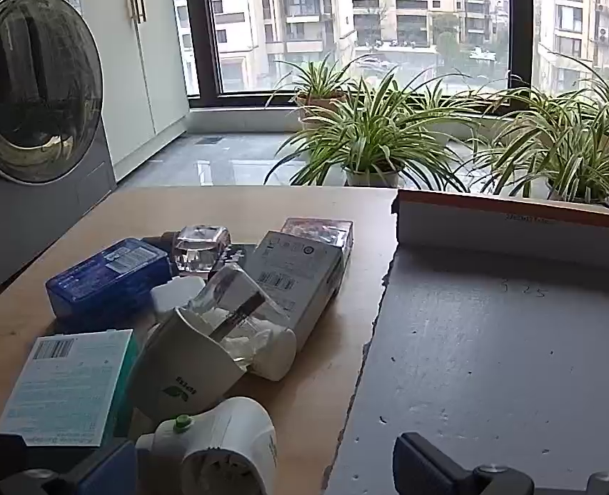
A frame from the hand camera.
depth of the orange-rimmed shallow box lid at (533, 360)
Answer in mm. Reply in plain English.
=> 306 millimeters or so.
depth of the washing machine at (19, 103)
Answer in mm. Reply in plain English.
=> 1093 millimeters or so.
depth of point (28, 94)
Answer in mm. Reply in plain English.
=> 1123 millimeters or so.
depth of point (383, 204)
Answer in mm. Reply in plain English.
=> 515 millimeters or so.
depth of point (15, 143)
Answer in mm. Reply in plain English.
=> 1087 millimeters or so.
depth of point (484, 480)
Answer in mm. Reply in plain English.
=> 89 millimeters or so.
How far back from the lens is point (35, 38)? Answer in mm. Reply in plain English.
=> Looks like 1107 millimeters.
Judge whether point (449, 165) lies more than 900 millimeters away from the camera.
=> Yes
